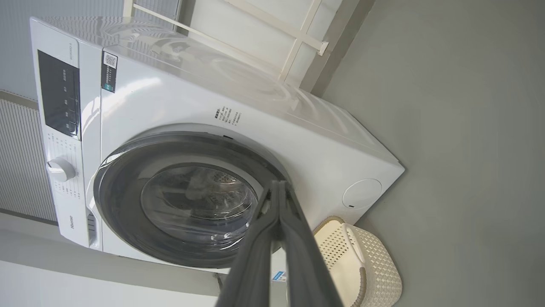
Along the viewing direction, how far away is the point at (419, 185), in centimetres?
46.7 cm
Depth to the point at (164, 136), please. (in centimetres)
36.3 cm
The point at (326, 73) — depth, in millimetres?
1021 mm
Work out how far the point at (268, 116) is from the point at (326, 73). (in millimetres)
749 mm
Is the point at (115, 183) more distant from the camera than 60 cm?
no
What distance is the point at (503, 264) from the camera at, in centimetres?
29.3 cm
